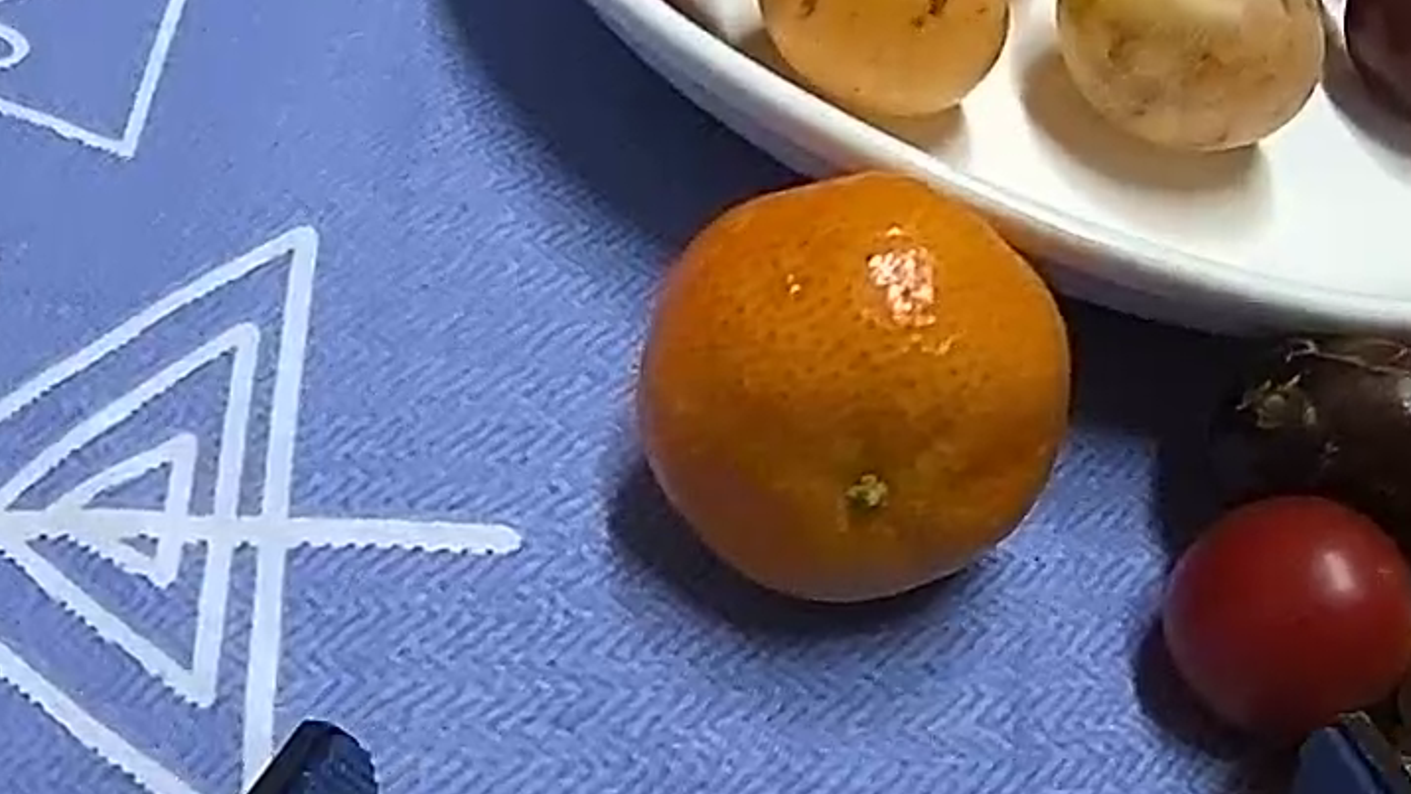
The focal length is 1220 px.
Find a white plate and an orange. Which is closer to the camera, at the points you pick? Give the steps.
White plate: at (1342, 224), depth ≈ 19.9 cm
Orange: at (859, 366), depth ≈ 11.9 cm
Comparison: 11.9 < 19.9
Closer to the camera: orange
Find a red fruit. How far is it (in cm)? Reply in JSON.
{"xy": [1287, 617], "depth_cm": 13.0}
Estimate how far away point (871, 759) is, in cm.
13.7
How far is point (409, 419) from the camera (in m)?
0.150
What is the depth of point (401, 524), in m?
0.141
